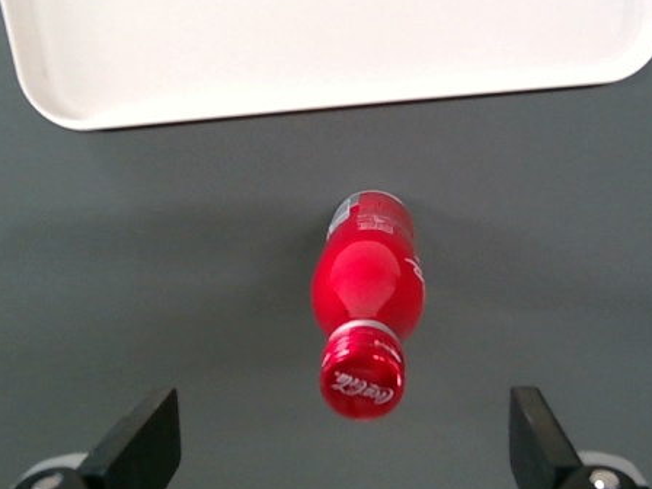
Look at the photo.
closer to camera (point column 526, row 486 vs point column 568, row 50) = point column 526, row 486
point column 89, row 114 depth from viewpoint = 34.5 cm
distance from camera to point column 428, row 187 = 34.1 cm
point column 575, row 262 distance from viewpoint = 34.8 cm
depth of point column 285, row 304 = 37.2 cm
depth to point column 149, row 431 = 13.2 cm
